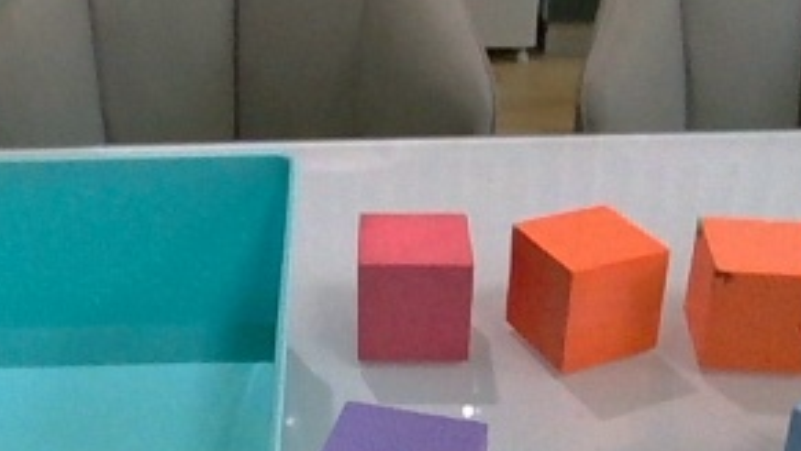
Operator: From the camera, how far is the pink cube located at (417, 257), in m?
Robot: 0.553m
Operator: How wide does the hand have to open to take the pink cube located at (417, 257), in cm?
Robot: 5.7cm
